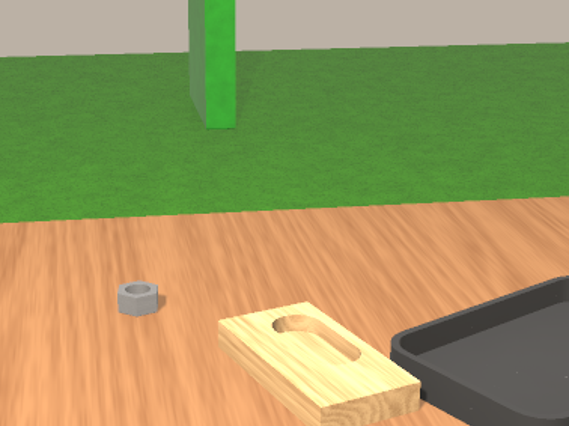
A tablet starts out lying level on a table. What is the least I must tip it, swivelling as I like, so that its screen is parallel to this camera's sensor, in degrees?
71

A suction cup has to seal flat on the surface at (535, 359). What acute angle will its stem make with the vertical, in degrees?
0

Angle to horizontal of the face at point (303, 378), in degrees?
1

